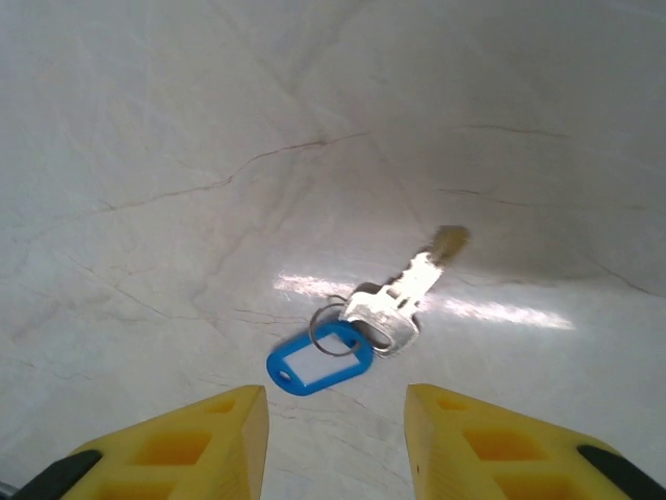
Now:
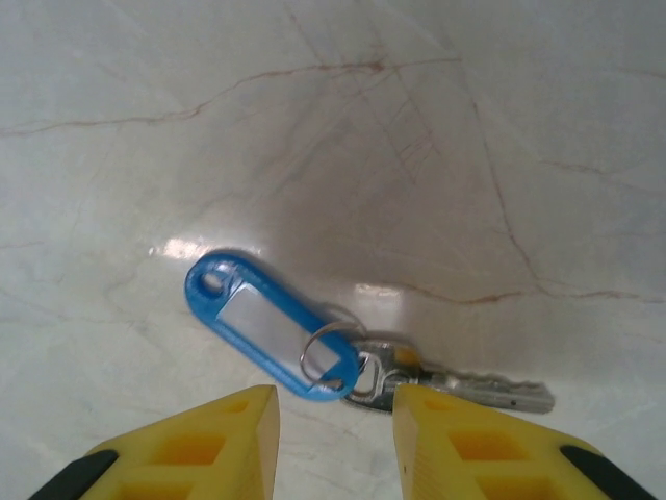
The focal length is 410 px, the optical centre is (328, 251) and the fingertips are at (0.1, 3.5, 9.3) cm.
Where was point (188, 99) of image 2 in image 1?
[223, 173]
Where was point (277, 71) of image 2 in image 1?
[268, 152]
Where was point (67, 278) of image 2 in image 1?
[169, 290]
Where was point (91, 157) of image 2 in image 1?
[177, 213]
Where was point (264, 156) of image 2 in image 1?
[269, 204]
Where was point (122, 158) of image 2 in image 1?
[193, 212]
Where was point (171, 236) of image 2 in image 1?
[224, 259]
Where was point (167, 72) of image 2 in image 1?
[210, 159]
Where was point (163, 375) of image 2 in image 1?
[230, 356]
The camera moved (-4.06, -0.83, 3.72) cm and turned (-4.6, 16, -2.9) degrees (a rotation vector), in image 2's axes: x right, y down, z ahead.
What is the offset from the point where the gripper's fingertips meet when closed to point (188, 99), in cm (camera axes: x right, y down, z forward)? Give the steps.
Same point in image 1: (223, 173)
Lens distortion: small
Without the rotation = (223, 173) rotated by (4.6, -16, 2.9) degrees = (90, 117)
Parallax in x = 90 − 188 = -98 px
Pixels from centre = 90 − 328 = -238 px
Depth = (focal length × move right − pixels from centre × move ahead) / parallax = (410 × (-4.06) − (-238) × 3.72) / (-98) = (-1664.6 − (-885.36)) / (-98) = -779.24 / (-98) = 8.0 cm
Right of the camera = (x − centre x) × depth / focal length = (188 − 328) × 8.0 / 410 = -2.7 cm
Down from the camera = (y − centre y) × depth / focal length = (99 − 251) × 8.0 / 410 = -3.0 cm
From the fingertips = (right, down, depth) − fingertips = (-2.7, -3.0, 8.0) − (0.1, 3.5, 9.3) = (-2.8, -6.5, -1.3) cm
Between the fingers? no
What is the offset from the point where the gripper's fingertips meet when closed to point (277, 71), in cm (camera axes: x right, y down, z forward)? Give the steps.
Same point in image 1: (268, 152)
Lens distortion: small
Without the rotation = (268, 152) rotated by (4.6, -16, 2.9) degrees = (146, 100)
Parallax in x = 146 − 277 = -131 px
Pixels from centre = 146 − 328 = -182 px
Depth = (focal length × move right − pixels from centre × move ahead) / parallax = (410 × (-4.06) − (-182) × 3.72) / (-131) = (-1664.6 − (-677.04)) / (-131) = -987.56 / (-131) = 7.5 cm
Right of the camera = (x − centre x) × depth / focal length = (277 − 328) × 7.5 / 410 = -0.9 cm
Down from the camera = (y − centre y) × depth / focal length = (71 − 251) × 7.5 / 410 = -3.3 cm
From the fingertips = (right, down, depth) − fingertips = (-0.9, -3.3, 7.5) − (0.1, 3.5, 9.3) = (-1.0, -6.8, -1.8) cm
Between the fingers? no
